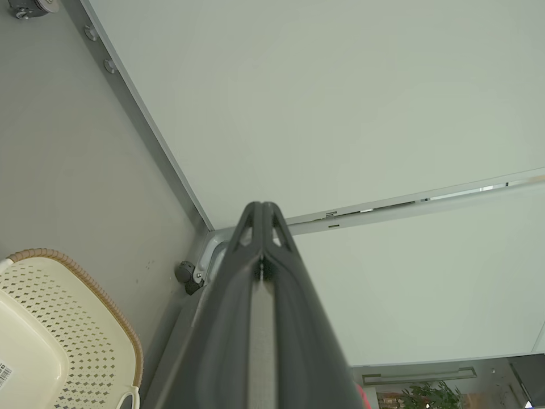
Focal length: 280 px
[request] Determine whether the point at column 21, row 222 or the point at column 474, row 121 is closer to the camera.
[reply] The point at column 21, row 222
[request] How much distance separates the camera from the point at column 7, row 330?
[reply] 38.2 cm
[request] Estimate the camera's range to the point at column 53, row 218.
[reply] 49.5 cm
